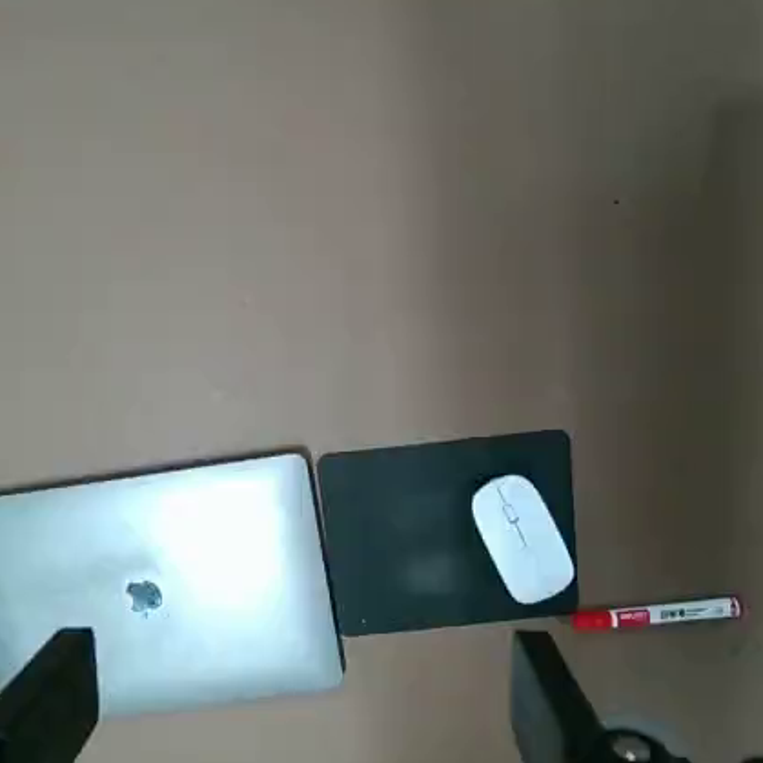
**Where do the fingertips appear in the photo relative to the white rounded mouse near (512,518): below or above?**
below

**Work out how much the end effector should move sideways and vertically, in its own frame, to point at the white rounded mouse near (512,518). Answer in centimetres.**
13.4cm right, then 8.7cm down

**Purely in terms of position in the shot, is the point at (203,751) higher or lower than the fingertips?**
lower

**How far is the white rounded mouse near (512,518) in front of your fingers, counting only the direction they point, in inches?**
15.9in

